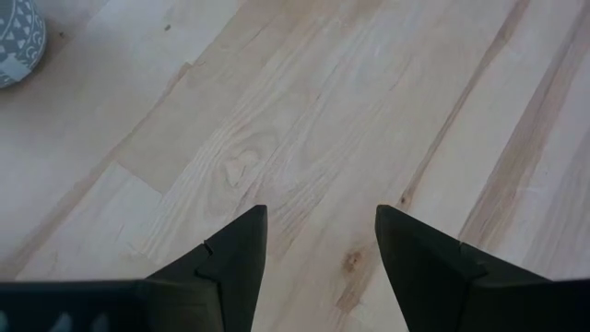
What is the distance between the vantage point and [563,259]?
198mm

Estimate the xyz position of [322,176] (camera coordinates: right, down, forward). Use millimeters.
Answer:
(17, 5, 210)

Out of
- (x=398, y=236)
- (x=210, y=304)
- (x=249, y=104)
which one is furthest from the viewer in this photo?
(x=249, y=104)

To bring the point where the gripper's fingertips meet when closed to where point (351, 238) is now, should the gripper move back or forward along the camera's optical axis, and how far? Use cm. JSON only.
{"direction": "forward", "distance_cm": 9.2}

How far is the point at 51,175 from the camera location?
0.684 feet

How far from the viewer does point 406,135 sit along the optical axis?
217 millimetres

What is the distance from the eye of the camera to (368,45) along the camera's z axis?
0.765 feet

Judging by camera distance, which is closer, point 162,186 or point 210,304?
point 210,304

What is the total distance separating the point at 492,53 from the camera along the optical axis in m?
0.232

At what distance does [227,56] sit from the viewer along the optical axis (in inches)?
9.07

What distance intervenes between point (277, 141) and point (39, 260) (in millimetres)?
178

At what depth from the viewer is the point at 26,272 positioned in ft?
0.639

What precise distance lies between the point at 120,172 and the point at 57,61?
0.347 feet

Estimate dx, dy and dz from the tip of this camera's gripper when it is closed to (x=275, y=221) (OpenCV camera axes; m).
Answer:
(-0.025, 0.017, 0.094)

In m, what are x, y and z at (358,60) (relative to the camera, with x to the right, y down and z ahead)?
(0.047, -0.084, 0.230)

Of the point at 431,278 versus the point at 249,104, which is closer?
the point at 431,278

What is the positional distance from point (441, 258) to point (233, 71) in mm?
204

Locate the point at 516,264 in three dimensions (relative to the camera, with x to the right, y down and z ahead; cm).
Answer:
(14.6, 6.3, 19.7)

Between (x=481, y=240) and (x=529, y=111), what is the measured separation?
10.6 cm

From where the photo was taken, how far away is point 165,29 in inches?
9.25

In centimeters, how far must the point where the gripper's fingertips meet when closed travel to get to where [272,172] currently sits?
10.7

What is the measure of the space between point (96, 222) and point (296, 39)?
0.647 ft

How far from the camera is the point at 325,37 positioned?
0.770ft

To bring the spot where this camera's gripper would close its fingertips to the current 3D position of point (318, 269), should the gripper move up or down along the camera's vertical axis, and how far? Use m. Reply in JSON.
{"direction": "down", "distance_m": 0.047}

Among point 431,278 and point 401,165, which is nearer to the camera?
point 431,278

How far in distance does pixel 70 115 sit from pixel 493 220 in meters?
0.312

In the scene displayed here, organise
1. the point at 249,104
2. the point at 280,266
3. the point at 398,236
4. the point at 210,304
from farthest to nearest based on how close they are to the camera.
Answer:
the point at 249,104 > the point at 280,266 > the point at 398,236 > the point at 210,304
